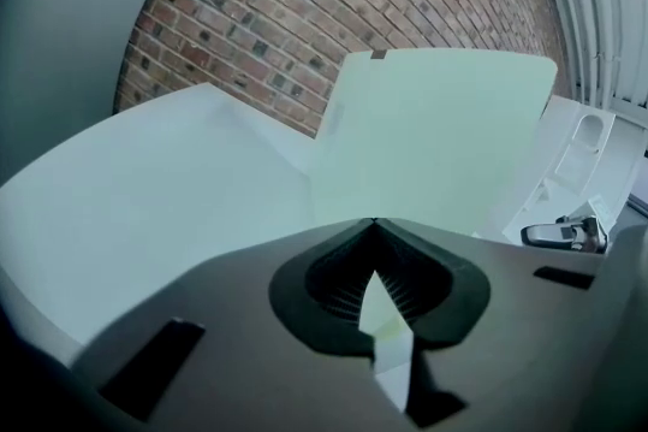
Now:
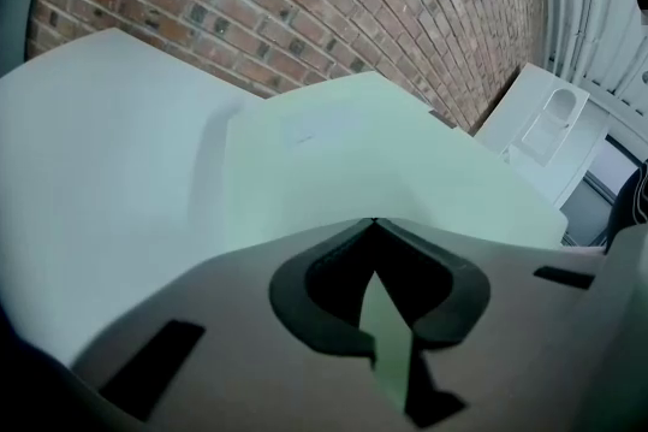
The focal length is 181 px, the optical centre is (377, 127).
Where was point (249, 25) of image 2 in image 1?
[317, 91]
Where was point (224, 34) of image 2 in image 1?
[298, 96]
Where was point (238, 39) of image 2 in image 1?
[309, 100]
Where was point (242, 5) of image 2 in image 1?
[311, 76]
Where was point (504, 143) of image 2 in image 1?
[538, 178]
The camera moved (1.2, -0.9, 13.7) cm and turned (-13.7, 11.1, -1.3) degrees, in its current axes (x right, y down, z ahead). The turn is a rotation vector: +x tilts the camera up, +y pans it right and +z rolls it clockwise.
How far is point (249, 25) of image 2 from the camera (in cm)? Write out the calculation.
Same point in image 1: (317, 91)
Lens distortion: too large to triangulate
Depth ≈ 35.5 cm
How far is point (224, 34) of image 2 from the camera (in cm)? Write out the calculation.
Same point in image 1: (298, 96)
Lens distortion: too large to triangulate
Depth ≈ 33.1 cm
